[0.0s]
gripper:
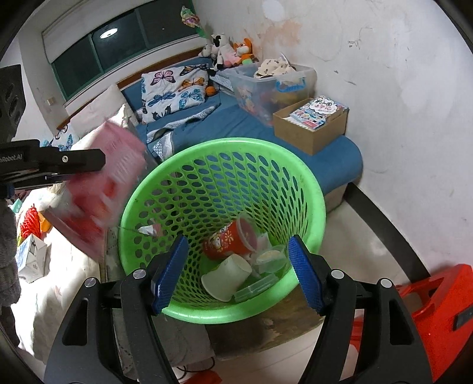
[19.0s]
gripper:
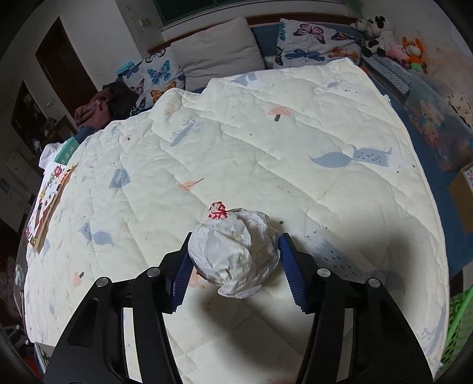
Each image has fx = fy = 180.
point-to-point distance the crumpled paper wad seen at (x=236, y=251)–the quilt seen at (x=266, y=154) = 0.117 m
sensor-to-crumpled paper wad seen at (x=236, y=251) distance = 0.090 m
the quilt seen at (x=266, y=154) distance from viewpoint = 0.181 m
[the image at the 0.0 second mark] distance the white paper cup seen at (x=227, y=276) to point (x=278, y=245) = 0.127 m
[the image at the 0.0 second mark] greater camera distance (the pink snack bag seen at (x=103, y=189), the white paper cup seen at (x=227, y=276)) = The white paper cup
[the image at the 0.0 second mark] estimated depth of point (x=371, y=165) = 0.611 m
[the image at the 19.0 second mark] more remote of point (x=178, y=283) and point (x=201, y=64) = Point (x=201, y=64)
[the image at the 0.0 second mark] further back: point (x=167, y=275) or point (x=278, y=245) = Point (x=278, y=245)
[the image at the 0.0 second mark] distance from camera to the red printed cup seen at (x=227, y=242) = 0.351 m
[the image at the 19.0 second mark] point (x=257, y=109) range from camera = 0.226 m
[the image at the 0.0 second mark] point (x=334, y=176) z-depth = 0.602 m
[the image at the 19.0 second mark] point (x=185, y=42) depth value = 0.963 m
